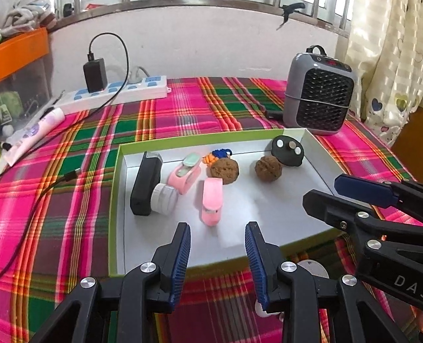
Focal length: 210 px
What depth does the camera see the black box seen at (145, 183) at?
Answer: 7.2 in
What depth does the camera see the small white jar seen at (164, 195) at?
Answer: 6.9 in
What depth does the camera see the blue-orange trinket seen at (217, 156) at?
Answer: 9.1 in
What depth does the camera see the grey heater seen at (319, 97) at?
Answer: 10.2 in
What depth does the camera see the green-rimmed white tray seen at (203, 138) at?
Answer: 9.0 in
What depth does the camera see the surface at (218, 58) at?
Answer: 20.2 in
